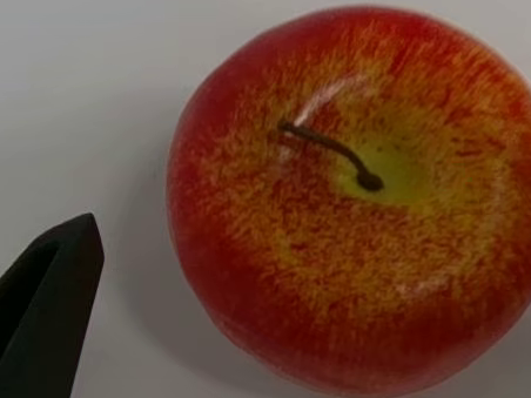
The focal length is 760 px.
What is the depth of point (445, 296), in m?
0.134
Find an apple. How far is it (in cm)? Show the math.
Pixel: (368, 187)
Endpoints: (212, 320), (518, 75)
Size in the image = √((518 − 212)² + (320 − 75)²) = 392 px
True size ≈ 7.5 cm
Distance from the camera = focal length × true size / size in the image = 760 × 7.5 / 392 = 14.5 cm
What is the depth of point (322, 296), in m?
0.135
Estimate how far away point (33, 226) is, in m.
0.215
